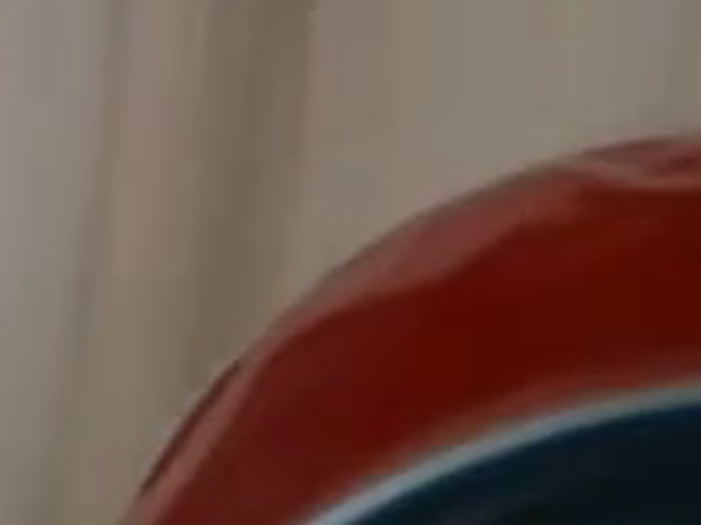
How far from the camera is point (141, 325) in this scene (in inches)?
12.39

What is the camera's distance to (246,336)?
308mm

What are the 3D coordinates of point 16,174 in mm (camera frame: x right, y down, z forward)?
(-83, -22, 325)

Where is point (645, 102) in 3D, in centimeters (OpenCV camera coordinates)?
(7.4, -4.1, 28.9)

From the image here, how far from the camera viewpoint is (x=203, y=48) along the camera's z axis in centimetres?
31.6

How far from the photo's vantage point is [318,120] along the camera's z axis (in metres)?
0.308

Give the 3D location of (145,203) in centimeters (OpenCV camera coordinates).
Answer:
(-5.0, -1.5, 31.6)

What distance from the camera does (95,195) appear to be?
1.048 ft

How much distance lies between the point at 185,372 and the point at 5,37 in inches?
3.85

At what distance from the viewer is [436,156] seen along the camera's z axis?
30.0 cm

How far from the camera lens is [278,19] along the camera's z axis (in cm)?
31.2

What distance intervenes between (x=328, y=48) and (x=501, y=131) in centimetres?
4.9

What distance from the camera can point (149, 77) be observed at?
318 millimetres

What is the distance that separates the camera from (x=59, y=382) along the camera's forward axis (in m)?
0.319
